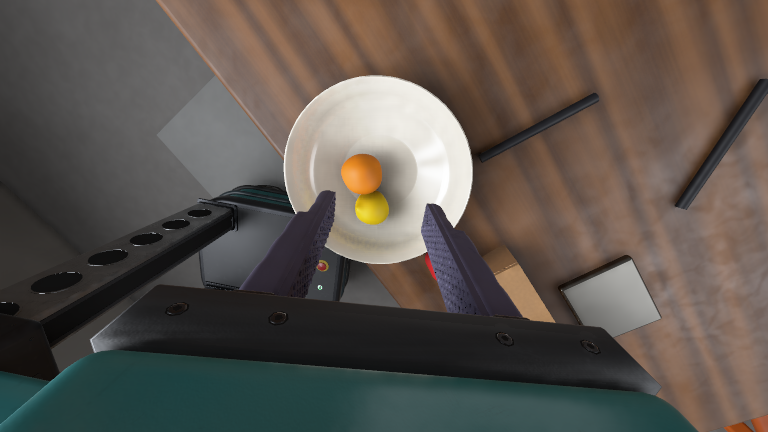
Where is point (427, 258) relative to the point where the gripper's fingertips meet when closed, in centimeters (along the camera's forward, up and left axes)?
(17.1, -6.1, -6.3)

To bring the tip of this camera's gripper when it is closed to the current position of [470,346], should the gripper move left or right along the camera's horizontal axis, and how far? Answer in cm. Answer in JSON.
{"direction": "right", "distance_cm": 2.5}

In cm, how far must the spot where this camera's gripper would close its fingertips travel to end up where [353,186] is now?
13.0

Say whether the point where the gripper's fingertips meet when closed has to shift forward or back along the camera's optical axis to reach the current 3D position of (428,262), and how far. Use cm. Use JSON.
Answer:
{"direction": "forward", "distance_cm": 16.9}

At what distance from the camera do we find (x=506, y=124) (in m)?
0.34

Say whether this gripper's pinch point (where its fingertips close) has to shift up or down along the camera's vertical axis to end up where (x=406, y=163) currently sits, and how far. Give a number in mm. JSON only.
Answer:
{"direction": "up", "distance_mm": 65}

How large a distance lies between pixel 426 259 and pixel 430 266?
0.036 feet

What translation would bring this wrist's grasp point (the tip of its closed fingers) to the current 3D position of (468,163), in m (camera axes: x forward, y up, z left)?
(0.099, 0.056, -0.097)

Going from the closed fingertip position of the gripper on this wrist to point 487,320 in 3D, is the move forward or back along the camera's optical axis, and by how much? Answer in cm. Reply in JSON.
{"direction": "back", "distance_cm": 13.0}

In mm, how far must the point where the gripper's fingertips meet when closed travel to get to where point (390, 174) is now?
166

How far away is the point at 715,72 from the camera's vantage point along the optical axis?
0.993ft

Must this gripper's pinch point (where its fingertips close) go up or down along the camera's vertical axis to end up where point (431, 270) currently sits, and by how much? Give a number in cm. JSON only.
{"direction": "down", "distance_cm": 7.8}

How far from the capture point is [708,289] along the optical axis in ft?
1.27

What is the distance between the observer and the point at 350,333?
67mm

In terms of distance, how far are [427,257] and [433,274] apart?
2.5cm

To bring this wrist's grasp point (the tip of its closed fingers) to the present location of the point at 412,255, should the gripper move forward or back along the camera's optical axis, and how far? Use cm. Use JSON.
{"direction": "forward", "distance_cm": 14.3}

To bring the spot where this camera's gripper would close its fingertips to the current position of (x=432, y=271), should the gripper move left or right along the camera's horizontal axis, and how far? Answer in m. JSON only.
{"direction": "right", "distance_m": 0.070}

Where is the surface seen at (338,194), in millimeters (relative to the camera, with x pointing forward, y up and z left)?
(377, 29, 62)

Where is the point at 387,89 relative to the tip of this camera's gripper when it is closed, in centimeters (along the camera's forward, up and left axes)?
(9.5, 13.6, -0.7)
